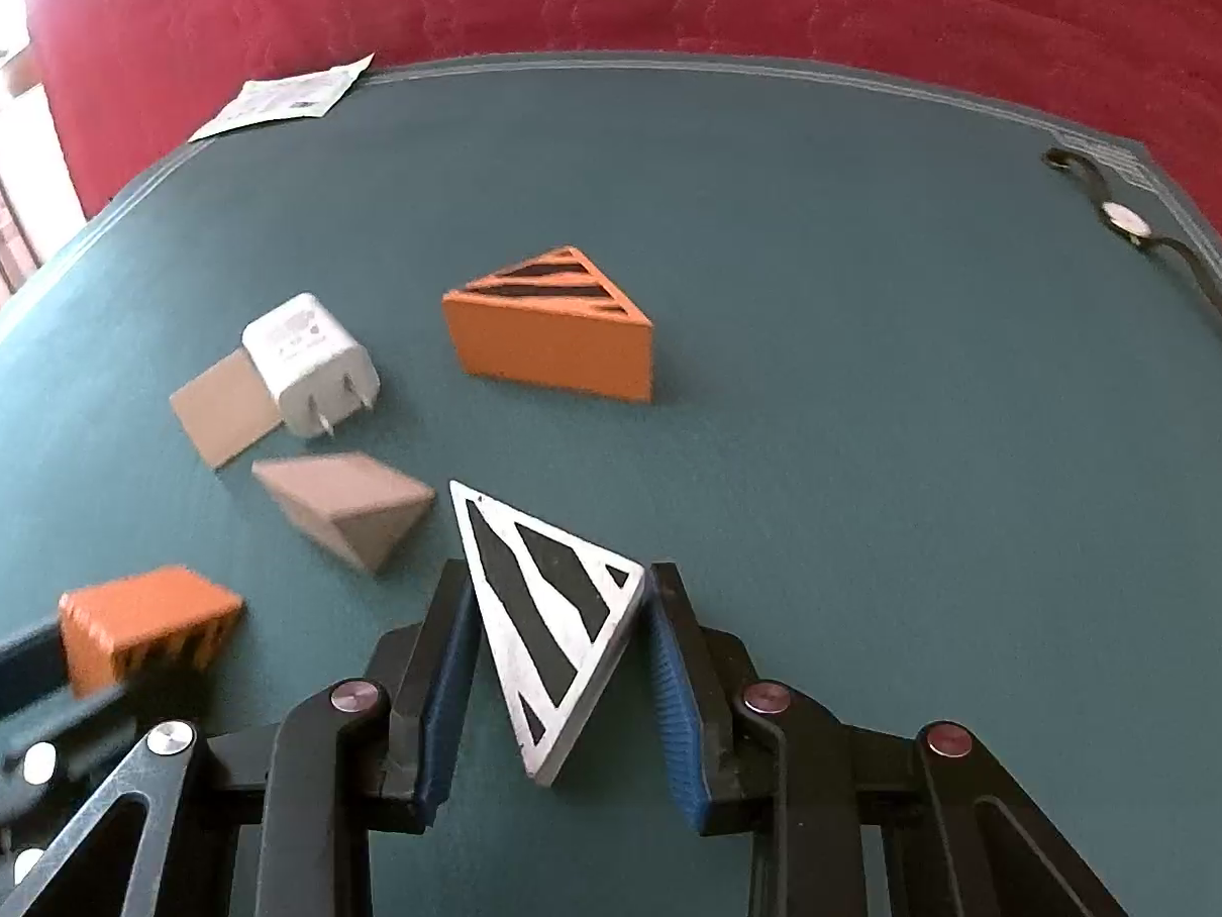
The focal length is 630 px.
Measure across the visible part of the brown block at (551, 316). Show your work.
Real size ~ 4.0 cm
Edges: (540, 385), (563, 248)
Apparent size = sqrt((563 - 540)**2 + (385 - 248)**2) = 139 px
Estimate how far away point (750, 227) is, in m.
0.228
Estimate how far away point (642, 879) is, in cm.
9.4
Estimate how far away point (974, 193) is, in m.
0.237
